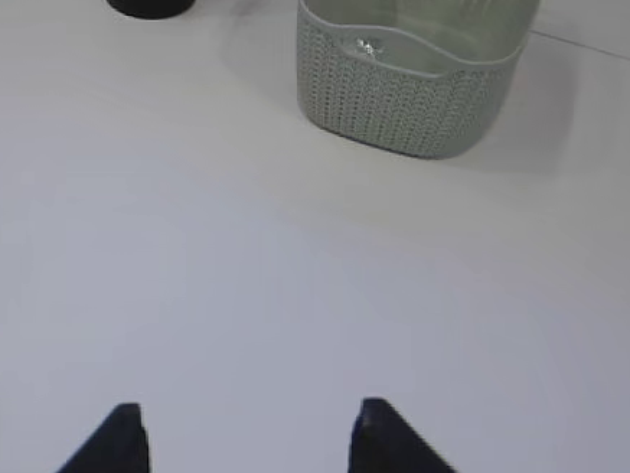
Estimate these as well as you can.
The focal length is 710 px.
What tool-frame translation puts the tip on the basket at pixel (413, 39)?
Answer:
111 mm right, 21 mm up, 362 mm forward
